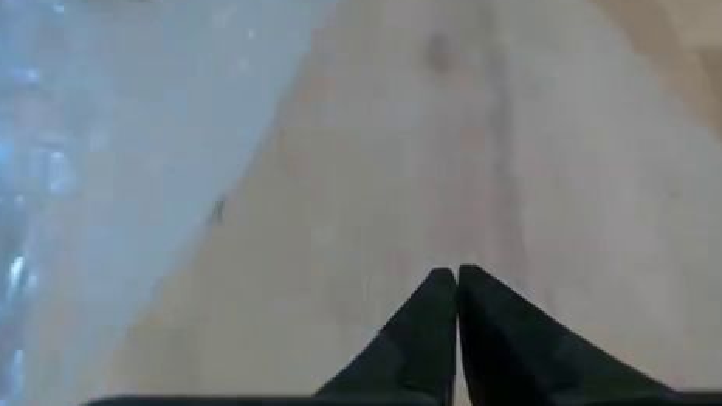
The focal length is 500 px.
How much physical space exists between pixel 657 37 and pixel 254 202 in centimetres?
20.8

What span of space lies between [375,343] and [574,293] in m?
0.136

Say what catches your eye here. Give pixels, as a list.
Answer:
- wrap [8,161]

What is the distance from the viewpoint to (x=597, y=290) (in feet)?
0.589

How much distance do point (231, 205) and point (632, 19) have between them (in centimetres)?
21.7

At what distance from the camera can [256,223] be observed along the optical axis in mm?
226

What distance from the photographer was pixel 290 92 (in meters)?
0.261

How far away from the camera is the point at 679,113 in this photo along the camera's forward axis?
0.210 meters

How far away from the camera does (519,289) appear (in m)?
0.186

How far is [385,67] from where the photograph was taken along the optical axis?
0.837 feet

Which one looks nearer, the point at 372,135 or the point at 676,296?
the point at 676,296

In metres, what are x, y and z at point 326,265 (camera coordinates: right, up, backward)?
(-0.014, -0.026, -0.208)

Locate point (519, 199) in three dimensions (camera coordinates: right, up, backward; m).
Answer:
(0.066, 0.002, -0.205)

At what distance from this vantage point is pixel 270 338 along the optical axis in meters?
0.198

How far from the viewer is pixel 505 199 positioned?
0.206m
